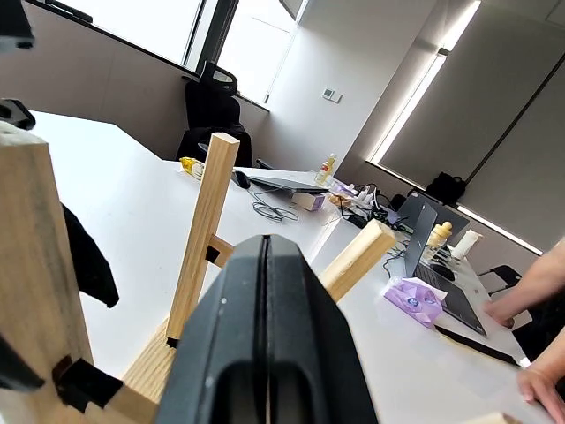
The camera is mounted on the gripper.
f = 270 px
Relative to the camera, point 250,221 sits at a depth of 71.7 centimeters.
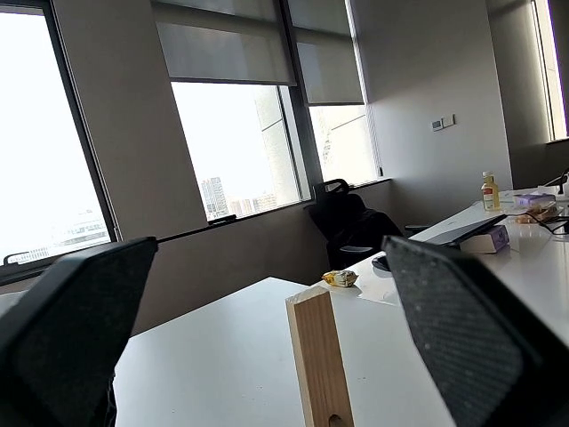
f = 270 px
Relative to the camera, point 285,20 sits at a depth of 207.4 centimeters.
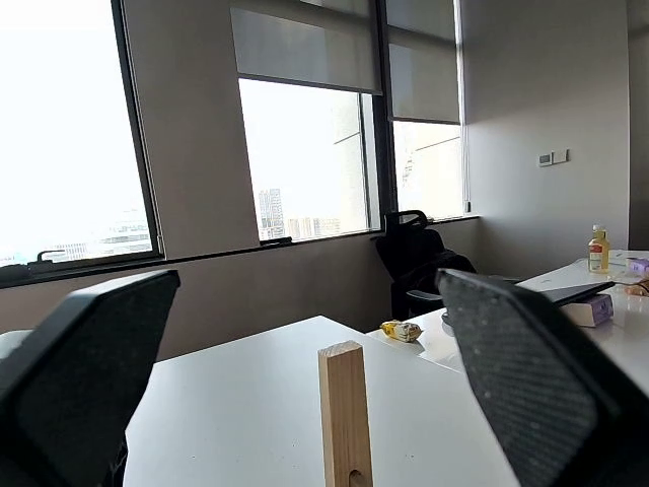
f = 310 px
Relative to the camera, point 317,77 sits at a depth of 183.4 centimeters.
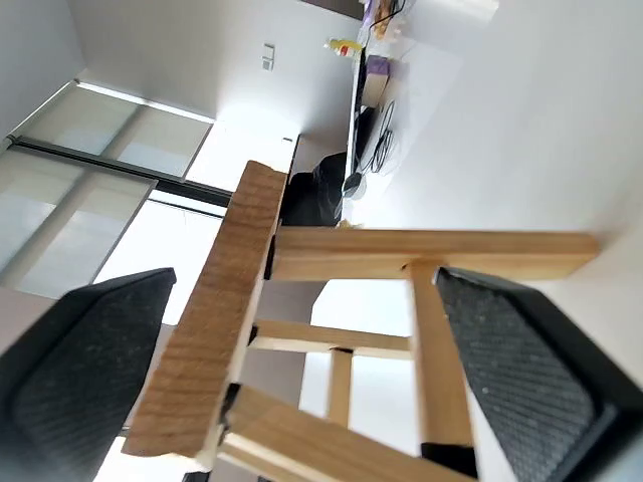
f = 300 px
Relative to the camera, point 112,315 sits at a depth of 6.9 centimeters.
